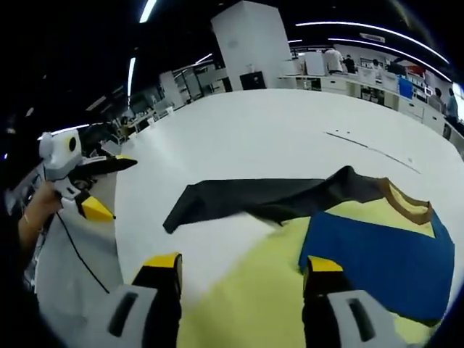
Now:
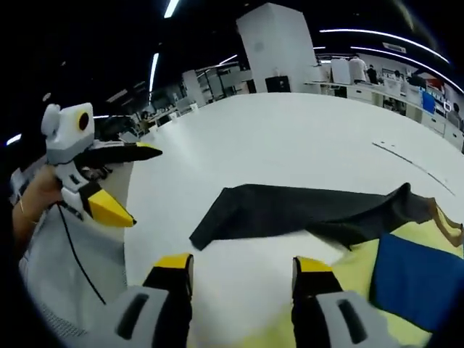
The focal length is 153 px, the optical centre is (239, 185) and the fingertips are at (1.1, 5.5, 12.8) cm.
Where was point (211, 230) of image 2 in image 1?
[178, 218]
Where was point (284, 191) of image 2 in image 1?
[233, 183]
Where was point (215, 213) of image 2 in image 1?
[181, 205]
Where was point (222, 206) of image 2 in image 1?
[186, 199]
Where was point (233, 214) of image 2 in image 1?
[193, 204]
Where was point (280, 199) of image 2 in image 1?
[230, 189]
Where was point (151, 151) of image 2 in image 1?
[129, 161]
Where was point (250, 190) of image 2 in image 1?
[208, 185]
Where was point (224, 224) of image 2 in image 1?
[186, 212]
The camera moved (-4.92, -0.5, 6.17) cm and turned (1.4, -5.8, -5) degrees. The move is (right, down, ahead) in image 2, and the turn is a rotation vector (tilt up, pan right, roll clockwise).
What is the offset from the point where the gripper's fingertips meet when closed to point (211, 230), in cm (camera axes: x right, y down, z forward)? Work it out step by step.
Match in image 1: (178, 218)
Lens distortion: too large to triangulate
Estimated depth ≈ 19.6 cm
Right of the camera ≈ -3.7 cm
Down from the camera ≈ 6.0 cm
From the fingertips = (right, down, depth) − fingertips = (-3.7, 6.0, 19.6) − (1.1, 5.5, 12.8) = (-4.8, 0.5, 6.8) cm
Would closing now pinch that exact spot? no
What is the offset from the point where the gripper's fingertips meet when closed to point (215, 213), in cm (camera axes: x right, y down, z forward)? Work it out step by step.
Match in image 1: (181, 205)
Lens distortion: too large to triangulate
Estimated depth ≈ 21.4 cm
Right of the camera = (x − centre x) × depth ÷ focal length = (215 − 239) × 21.4 ÷ 153 = -3.4 cm
Down from the camera = (y − centre y) × depth ÷ focal length = (213 − 185) × 21.4 ÷ 153 = 3.9 cm
From the fingertips = (right, down, depth) − fingertips = (-3.4, 3.9, 21.4) − (1.1, 5.5, 12.8) = (-4.5, -1.6, 8.6) cm
Would closing now pinch that exact spot? no
